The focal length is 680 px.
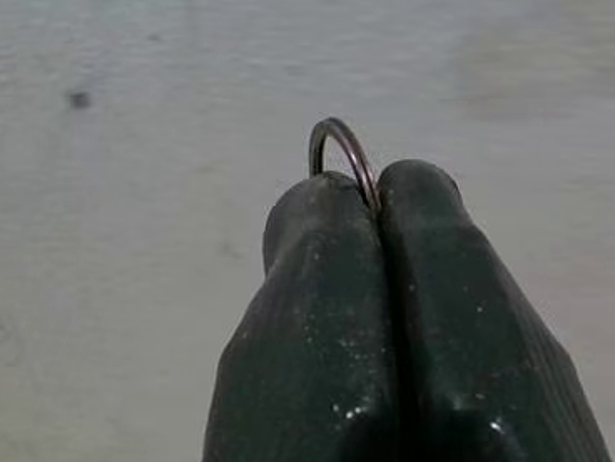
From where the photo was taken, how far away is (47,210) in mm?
280

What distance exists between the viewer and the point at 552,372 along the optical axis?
62 millimetres

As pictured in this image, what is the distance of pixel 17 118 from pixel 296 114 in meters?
0.110

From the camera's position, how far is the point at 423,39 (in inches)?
8.21

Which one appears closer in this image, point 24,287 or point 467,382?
point 467,382

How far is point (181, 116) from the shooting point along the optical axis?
0.242m

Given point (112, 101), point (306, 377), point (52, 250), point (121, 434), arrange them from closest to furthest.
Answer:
point (306, 377) < point (112, 101) < point (52, 250) < point (121, 434)

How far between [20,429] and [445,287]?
35.7 cm

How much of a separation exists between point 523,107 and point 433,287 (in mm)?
164

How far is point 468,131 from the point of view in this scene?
0.223 metres

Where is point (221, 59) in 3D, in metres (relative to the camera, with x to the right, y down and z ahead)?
(-0.029, -0.058, 0.226)

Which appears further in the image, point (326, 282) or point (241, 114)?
point (241, 114)

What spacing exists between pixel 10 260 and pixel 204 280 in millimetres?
90

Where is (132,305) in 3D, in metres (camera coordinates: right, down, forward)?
(-0.076, 0.032, 0.300)

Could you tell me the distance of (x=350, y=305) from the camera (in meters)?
0.066

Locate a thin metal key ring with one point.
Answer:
(348,146)

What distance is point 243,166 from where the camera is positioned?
0.814 ft

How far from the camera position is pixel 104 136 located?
254 millimetres
